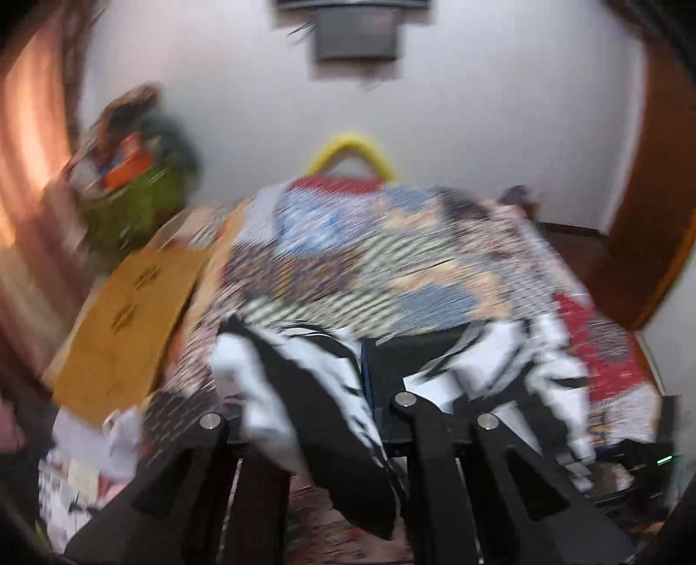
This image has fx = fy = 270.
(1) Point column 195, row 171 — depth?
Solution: ~128.6 cm
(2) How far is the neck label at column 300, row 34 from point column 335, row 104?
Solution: no neck label in view
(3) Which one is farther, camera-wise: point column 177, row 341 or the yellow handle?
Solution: the yellow handle
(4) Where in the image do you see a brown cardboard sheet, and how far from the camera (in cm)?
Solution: column 126, row 321, 43.9 cm
